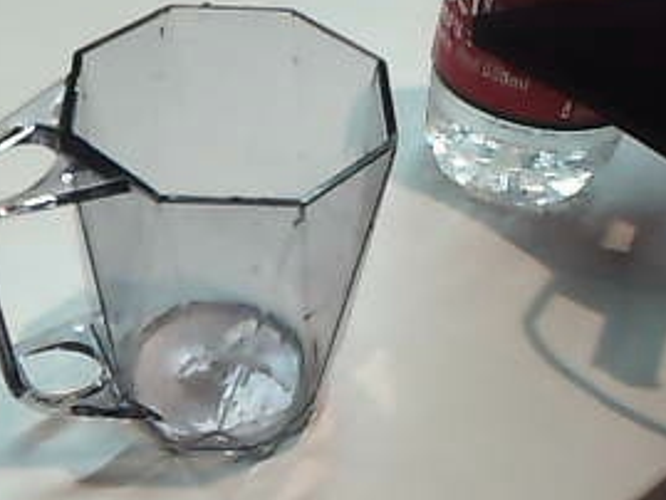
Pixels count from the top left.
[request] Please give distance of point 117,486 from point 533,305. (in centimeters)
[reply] 14.5 cm
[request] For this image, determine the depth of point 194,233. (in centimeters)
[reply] 24.8 cm
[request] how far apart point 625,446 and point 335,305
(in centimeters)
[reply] 10.2 cm
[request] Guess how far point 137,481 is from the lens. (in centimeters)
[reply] 30.0 cm
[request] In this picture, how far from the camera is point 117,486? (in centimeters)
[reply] 29.9 cm
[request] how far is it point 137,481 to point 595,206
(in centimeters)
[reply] 19.1 cm
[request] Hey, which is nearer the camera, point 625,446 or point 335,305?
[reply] point 335,305
